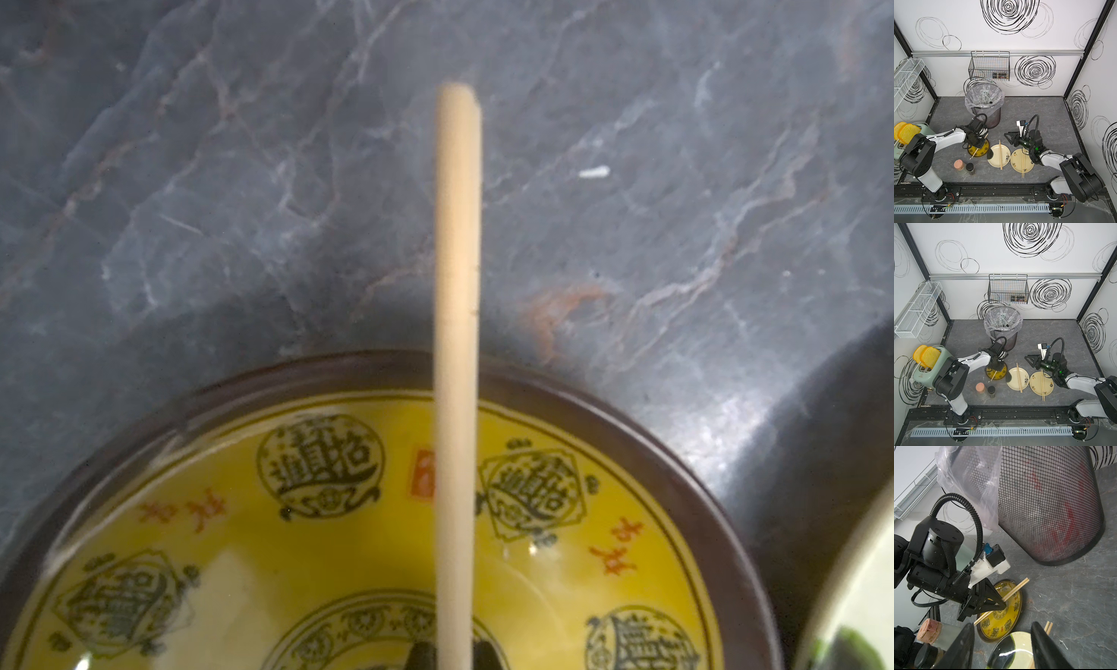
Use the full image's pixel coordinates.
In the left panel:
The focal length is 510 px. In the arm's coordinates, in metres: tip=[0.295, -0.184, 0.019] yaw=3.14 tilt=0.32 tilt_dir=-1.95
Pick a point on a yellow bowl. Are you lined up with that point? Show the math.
Yellow bowl: pixel (229, 543)
Going straight down, the gripper lands at: (443, 617)
Error right in the picture ~ -0.040 m
Error up in the picture ~ 0.021 m
Picture right, in the arm's axes = (cos(yaw), sin(yaw)) = (cos(3.14), sin(3.14)) = (-1.000, 0.002)
Picture up, in the arm's axes = (-sin(yaw), cos(yaw)) = (-0.002, -1.000)
Move = error right * picture right + error up * picture up = -0.040 * (-1.000, 0.002) + 0.021 * (-0.002, -1.000) = (0.040, -0.021) m
Target = tip + move = (0.295, -0.184) + (0.040, -0.021) = (0.335, -0.205) m
Length of the move = sqrt(0.040**2 + (-0.021)**2) = 0.045 m
Lined up (within 0.02 m)? 0.045 >= 0.02, so no
